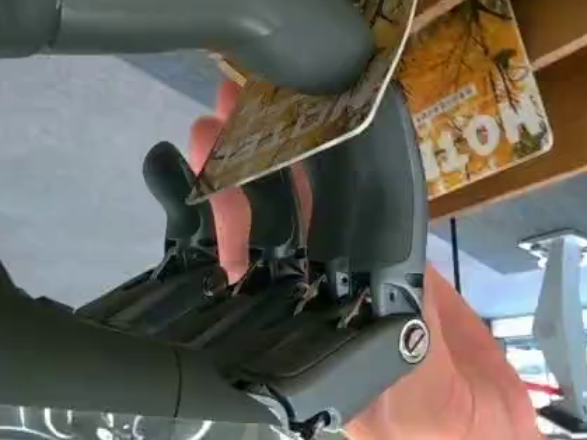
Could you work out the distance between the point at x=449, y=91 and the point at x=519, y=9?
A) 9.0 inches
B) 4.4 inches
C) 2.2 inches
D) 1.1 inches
D
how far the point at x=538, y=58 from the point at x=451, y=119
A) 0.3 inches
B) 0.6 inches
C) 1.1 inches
C
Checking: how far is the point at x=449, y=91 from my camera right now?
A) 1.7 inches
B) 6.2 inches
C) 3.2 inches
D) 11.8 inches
B
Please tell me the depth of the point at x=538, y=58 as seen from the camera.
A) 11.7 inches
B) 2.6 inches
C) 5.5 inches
C
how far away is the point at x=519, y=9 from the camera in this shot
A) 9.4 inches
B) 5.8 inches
B
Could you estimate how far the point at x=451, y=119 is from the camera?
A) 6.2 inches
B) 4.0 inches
A
